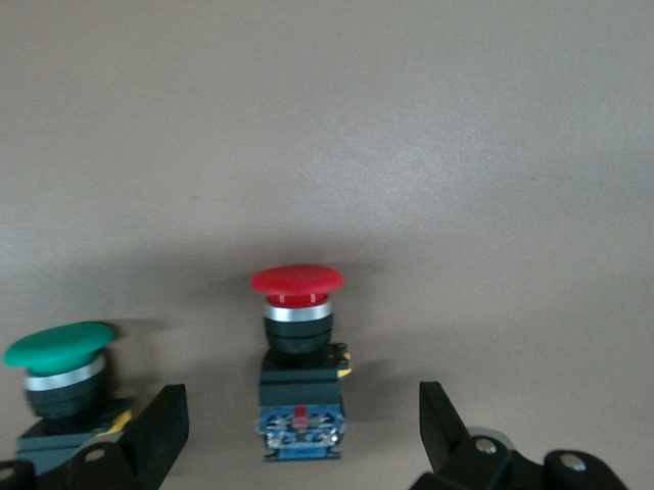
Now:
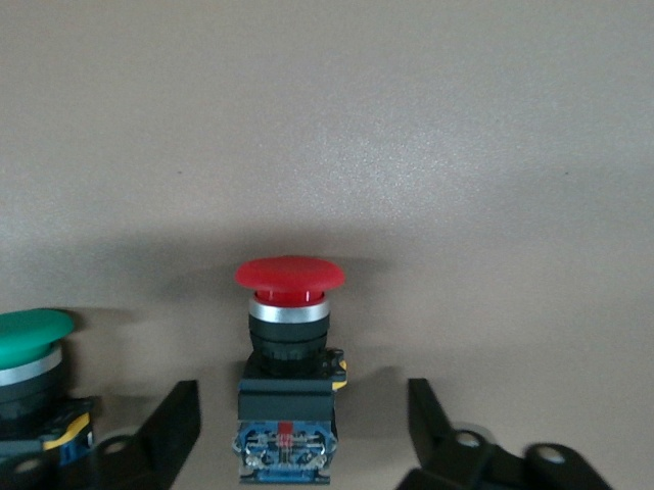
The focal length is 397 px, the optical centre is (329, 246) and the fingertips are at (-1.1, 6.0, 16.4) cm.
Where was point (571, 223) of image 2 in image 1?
[540, 221]
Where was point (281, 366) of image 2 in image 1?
[293, 359]
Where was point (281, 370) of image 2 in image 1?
[293, 361]
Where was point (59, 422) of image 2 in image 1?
[106, 417]
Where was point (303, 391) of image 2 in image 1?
[313, 379]
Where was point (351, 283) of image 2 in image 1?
[350, 285]
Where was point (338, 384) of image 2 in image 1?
[343, 372]
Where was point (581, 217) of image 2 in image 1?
[549, 216]
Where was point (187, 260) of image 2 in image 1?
[207, 273]
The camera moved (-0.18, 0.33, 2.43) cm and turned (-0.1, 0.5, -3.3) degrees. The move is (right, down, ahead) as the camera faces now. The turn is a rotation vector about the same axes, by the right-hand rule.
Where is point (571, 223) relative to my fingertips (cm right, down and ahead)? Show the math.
Same point in image 1: (540, 221)
Lens distortion: small
Corrected for the turn = (540, 221) rotated by (0.1, -0.5, 3.3) degrees = (537, 232)
Disparity in x = 537 − 571 = -34 px
Pixels from centre = 537 − 329 = 208 px
Depth = (focal length × move right − pixels from centre × move ahead) ÷ disparity = (397 × (-0.18) − 208 × 2.43) ÷ (-34) = (-71.46 − 505.44) ÷ (-34) = -576.9 ÷ (-34) = 17.0 cm
Right of the camera = (x − centre x) × depth ÷ focal length = (571 − 329) × 17.0 ÷ 397 = 10.4 cm
Down from the camera = (y − centre y) × depth ÷ focal length = (223 − 246) × 17.0 ÷ 397 = -1.0 cm
Offset = (right, down, depth) − fingertips = (10.4, -1.0, 17.0) − (-1.1, 6.0, 16.4) = (11.5, -7.0, 0.6) cm
If I closed now, would that point be between the fingertips? no
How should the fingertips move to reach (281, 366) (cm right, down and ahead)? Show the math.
Same point in image 1: (293, 359)
Lens distortion: small
Corrected for the turn = (293, 359) rotated by (0.1, -0.5, 3.3) degrees = (283, 356)
Disparity in y = 356 − 366 = -10 px
Pixels from centre = 356 − 246 = 110 px
Depth = (focal length × move down − pixels from centre × move ahead) ÷ disparity = (397 × 0.33 − 110 × 2.43) ÷ (-10) = (131.01 − 267.3) ÷ (-10) = -136.29 ÷ (-10) = 13.6 cm
Right of the camera = (x − centre x) × depth ÷ focal length = (281 − 329) × 13.6 ÷ 397 = -1.6 cm
Down from the camera = (y − centre y) × depth ÷ focal length = (366 − 246) × 13.6 ÷ 397 = 4.1 cm
Offset = (right, down, depth) − fingertips = (-1.6, 4.1, 13.6) − (-1.1, 6.0, 16.4) = (-0.5, -1.9, -2.8) cm
If I closed now, would that point be between the fingertips? no
